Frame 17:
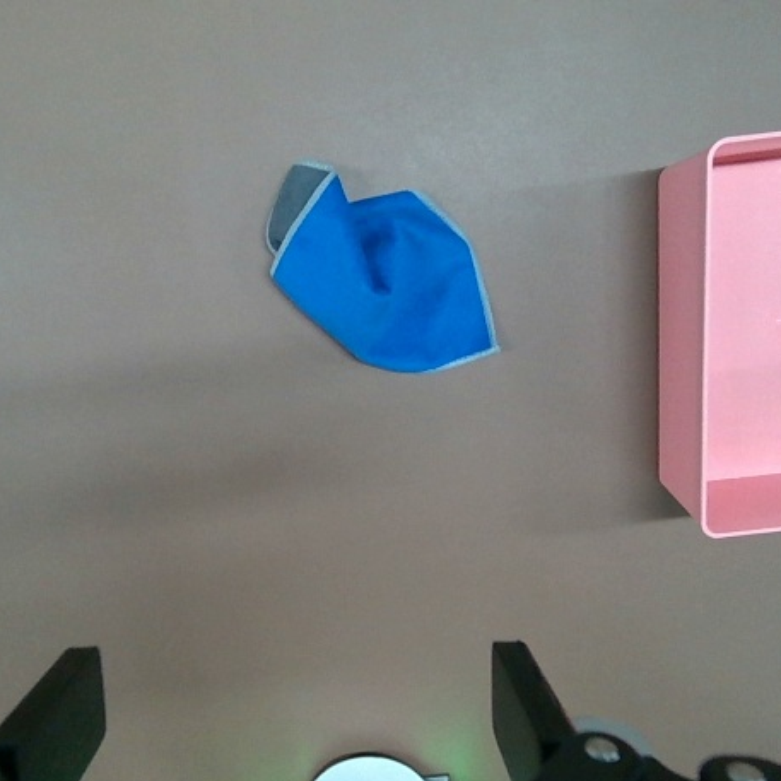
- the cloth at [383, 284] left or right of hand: right
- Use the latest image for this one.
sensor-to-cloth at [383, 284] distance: 559 millimetres
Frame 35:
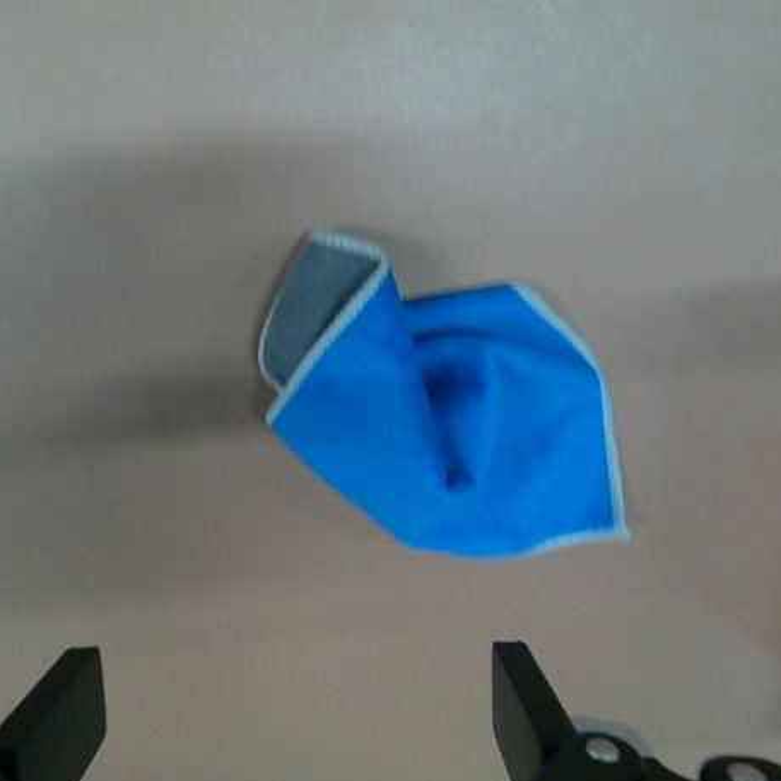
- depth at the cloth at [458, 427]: 319 millimetres
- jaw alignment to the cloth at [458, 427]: 67 millimetres right; 34 millimetres up
